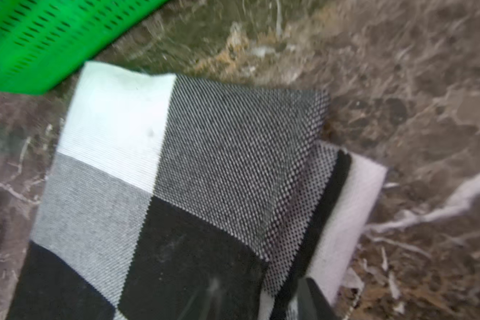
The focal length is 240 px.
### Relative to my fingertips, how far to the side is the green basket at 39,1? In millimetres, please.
144 to the left

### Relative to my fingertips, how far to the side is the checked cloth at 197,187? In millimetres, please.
33 to the left

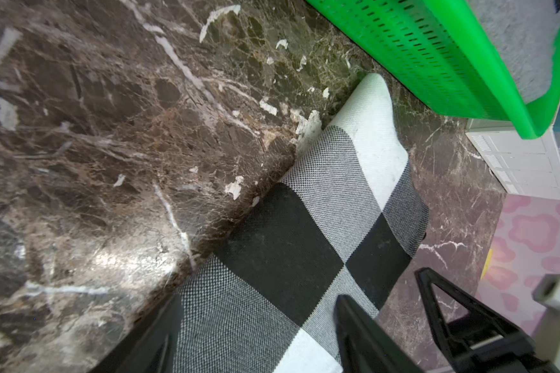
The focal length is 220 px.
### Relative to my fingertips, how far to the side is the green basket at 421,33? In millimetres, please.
124 to the right

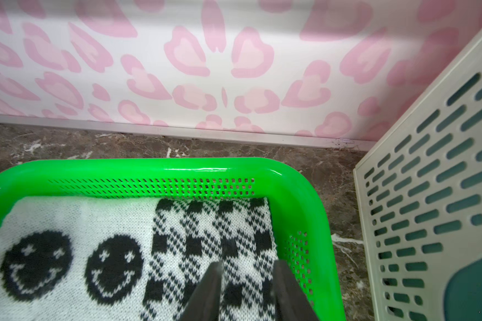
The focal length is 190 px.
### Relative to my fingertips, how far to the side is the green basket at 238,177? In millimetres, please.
8 to the left

